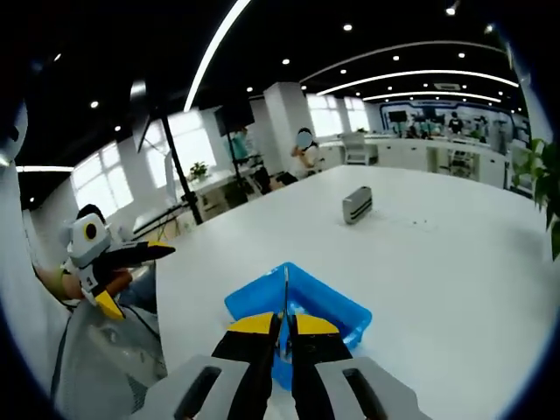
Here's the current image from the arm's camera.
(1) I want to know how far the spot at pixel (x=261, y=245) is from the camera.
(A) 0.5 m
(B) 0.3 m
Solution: A
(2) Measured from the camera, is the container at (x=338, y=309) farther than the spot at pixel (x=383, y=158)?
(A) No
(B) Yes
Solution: A
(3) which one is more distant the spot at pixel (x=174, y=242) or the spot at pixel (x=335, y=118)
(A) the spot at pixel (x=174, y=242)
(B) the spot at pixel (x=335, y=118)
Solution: B
